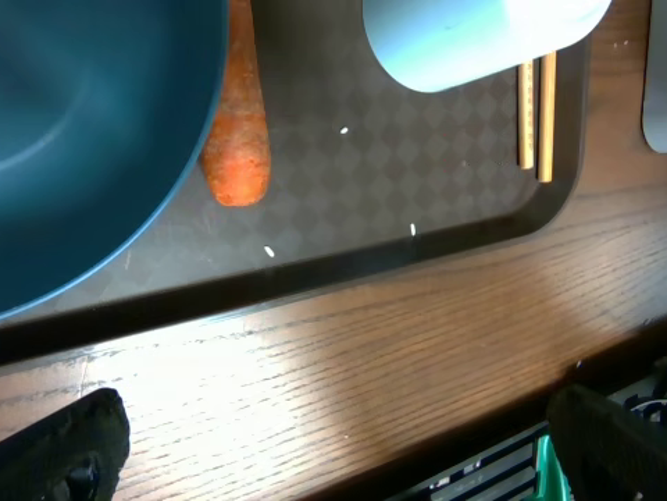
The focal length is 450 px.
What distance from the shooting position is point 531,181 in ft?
0.911

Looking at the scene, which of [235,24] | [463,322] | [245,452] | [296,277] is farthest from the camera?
[463,322]

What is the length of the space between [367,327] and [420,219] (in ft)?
0.225

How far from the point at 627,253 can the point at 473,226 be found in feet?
0.527

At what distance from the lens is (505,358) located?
313mm

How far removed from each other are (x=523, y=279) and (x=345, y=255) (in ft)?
0.453

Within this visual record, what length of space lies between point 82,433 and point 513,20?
0.172 m

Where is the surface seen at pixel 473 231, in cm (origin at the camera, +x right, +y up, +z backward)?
(8.3, 1.1, -26.7)

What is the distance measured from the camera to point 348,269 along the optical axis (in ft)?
0.774

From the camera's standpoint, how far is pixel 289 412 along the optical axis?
0.252 meters

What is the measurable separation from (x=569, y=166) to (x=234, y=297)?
0.213 m

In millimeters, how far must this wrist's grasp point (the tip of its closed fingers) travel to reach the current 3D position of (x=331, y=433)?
187

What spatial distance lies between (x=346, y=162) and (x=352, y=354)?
0.358 ft

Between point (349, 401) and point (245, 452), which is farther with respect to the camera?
point (349, 401)

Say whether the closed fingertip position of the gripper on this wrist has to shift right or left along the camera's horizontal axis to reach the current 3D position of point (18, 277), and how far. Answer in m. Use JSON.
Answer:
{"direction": "left", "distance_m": 0.104}

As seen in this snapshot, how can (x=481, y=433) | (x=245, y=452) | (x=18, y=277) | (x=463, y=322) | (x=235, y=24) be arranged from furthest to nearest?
(x=481, y=433)
(x=463, y=322)
(x=245, y=452)
(x=235, y=24)
(x=18, y=277)

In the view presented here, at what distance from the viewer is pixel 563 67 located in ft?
0.843

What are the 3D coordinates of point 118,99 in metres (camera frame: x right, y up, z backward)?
(-0.082, 0.058, -0.173)

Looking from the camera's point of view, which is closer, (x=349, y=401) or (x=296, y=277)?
(x=296, y=277)

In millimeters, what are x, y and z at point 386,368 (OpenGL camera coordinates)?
(32, -71, -272)

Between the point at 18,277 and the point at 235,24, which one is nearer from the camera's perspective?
the point at 18,277

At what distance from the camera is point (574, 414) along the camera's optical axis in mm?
84

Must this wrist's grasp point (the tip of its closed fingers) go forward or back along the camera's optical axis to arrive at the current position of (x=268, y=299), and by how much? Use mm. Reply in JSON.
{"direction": "forward", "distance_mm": 122}

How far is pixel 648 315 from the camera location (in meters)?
0.370

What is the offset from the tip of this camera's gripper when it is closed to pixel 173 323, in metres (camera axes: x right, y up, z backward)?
(-0.071, 0.002, -0.105)

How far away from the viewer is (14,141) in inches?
6.63

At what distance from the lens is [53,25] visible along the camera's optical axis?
0.164 metres
